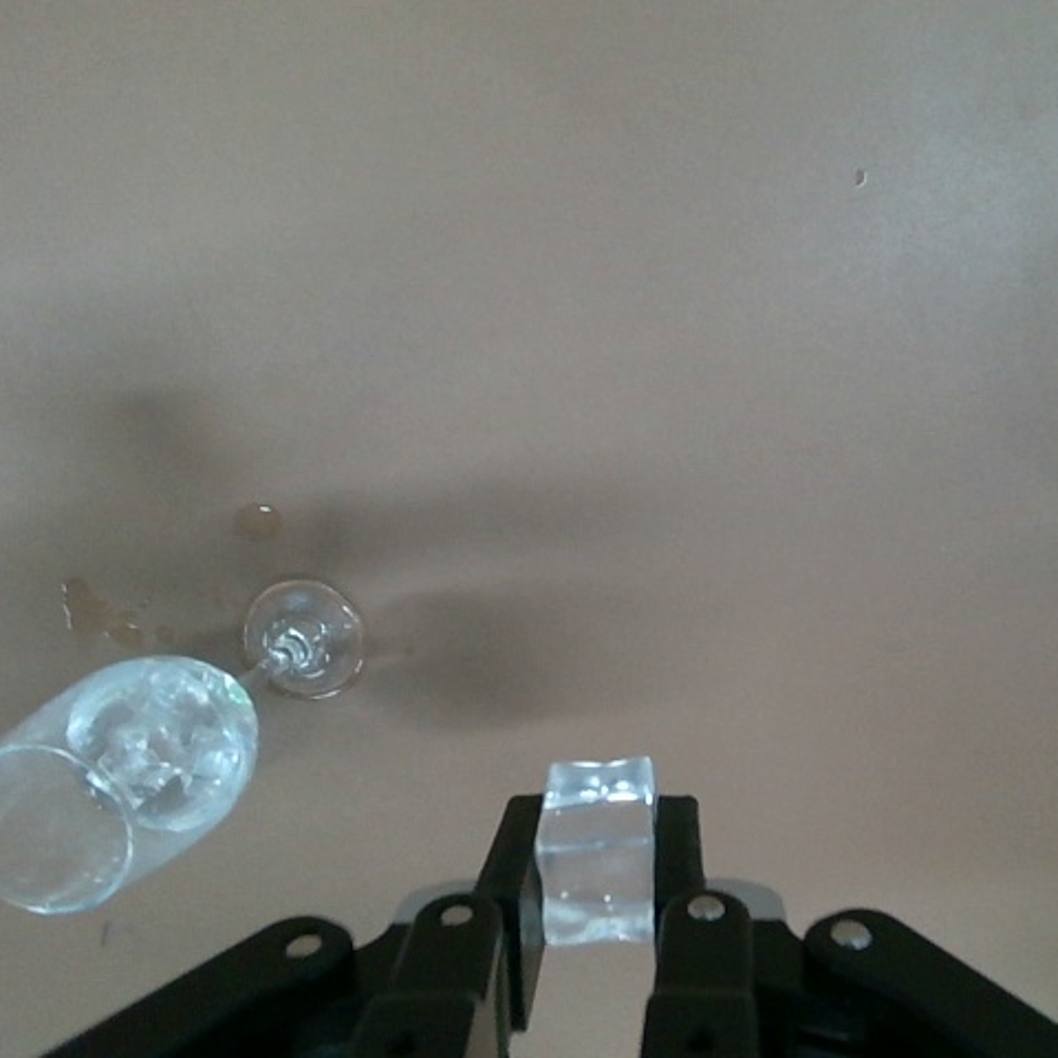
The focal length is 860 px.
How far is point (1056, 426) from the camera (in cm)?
42.5
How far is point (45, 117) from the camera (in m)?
0.42
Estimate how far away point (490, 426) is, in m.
0.44
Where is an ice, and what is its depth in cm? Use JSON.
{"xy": [600, 805], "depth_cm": 15.3}
